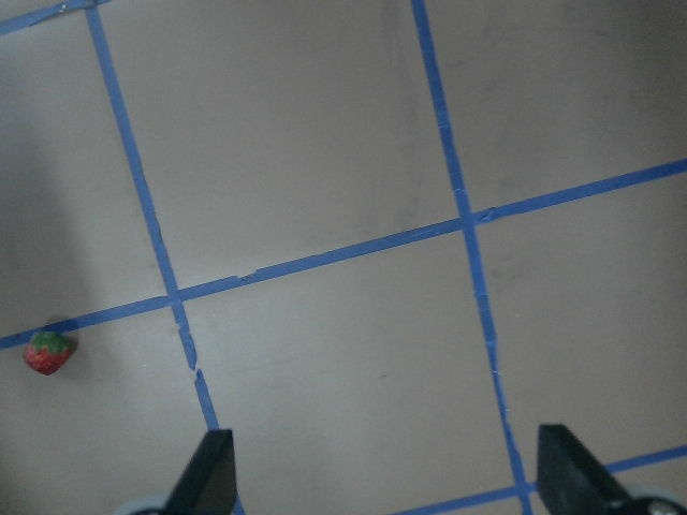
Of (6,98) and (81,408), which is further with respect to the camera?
(81,408)

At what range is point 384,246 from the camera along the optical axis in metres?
0.399

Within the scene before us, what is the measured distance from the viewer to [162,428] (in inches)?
16.66

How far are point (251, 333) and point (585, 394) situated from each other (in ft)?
0.925

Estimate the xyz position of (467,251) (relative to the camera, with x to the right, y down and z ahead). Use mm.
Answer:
(98, -6, 398)

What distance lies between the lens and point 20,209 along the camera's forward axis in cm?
39.8

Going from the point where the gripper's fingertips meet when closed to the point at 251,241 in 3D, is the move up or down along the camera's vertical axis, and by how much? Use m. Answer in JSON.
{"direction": "up", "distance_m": 0.072}

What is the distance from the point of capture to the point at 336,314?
40.7 cm

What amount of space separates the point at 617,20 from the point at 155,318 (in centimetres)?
42.7

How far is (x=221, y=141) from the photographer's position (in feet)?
1.273

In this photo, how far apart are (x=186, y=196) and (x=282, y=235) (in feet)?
0.269

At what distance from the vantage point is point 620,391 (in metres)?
0.413

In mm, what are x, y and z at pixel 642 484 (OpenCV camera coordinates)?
(256, 194, 426)

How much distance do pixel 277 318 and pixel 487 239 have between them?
0.181m

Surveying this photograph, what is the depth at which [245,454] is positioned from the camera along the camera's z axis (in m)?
0.426

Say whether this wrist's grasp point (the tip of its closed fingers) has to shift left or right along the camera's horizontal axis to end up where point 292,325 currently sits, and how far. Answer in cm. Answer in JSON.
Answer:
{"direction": "left", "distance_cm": 5.5}

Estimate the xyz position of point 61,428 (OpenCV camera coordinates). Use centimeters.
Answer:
(-24.2, 14.5, 42.5)

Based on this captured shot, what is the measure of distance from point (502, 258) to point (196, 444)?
30.0 centimetres

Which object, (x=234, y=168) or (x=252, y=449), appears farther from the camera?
(x=252, y=449)

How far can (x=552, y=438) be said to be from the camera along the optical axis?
0.135 metres

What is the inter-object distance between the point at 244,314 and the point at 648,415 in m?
0.348

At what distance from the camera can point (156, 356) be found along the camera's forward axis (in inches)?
16.30

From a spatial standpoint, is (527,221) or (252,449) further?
(252,449)

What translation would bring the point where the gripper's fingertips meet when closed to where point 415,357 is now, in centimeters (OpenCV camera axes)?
(4.6, 2.4, 25.1)

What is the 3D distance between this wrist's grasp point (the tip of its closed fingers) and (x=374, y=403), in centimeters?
26.6
